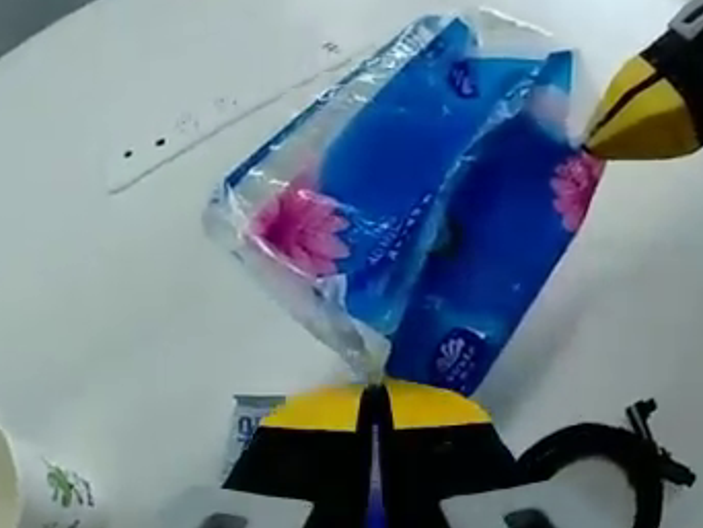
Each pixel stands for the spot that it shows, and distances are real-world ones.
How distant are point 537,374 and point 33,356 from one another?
33.3cm

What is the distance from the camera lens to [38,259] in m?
0.296

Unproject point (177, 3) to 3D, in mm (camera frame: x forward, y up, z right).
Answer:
(536, 387, -271)

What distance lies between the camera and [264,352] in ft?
0.808

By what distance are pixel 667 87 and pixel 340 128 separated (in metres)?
0.130

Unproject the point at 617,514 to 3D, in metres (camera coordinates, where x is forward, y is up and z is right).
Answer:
(0.172, -0.141, 0.138)

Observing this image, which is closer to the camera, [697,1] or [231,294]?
[697,1]

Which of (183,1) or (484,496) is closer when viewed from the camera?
(484,496)

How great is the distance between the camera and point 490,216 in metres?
0.147

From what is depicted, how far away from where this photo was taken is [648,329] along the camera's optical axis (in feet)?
0.735

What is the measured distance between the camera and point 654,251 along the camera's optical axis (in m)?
0.251

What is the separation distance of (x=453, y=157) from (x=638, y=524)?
21.6 centimetres

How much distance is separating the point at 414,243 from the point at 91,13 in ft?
2.618

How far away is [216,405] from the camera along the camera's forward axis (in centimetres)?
23.1

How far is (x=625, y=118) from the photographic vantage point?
0.139 m

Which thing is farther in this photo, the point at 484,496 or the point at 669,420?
the point at 669,420

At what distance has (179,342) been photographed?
253mm
